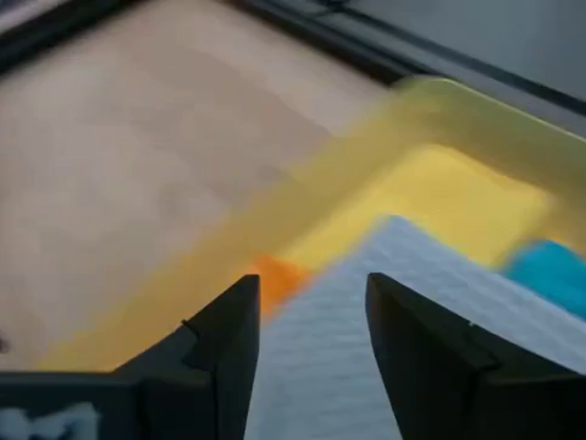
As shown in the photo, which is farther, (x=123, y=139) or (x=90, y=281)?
(x=123, y=139)

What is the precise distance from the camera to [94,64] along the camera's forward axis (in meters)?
0.405

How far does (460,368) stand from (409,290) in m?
0.033

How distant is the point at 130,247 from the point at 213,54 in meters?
0.217

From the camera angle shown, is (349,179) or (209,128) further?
(209,128)

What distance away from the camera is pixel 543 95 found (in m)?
0.282

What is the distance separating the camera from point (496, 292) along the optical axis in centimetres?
15.0

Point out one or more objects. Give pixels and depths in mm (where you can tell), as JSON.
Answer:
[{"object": "grey towel", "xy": [340, 336], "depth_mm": 141}, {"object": "yellow towel", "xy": [432, 183]}, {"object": "bright blue towel", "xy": [565, 281]}]

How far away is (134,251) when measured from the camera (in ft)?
0.848

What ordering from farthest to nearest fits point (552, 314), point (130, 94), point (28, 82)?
1. point (28, 82)
2. point (130, 94)
3. point (552, 314)

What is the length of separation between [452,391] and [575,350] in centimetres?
9.8

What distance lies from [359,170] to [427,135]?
2.17 inches

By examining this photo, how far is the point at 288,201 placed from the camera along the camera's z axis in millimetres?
264

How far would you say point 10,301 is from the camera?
25.0cm

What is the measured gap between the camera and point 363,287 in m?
0.152

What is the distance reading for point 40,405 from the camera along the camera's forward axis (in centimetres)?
3.4

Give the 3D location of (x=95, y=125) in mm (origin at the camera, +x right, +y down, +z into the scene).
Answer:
(-177, -85, 345)

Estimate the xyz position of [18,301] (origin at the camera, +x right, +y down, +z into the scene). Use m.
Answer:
(-0.180, 0.053, 0.249)
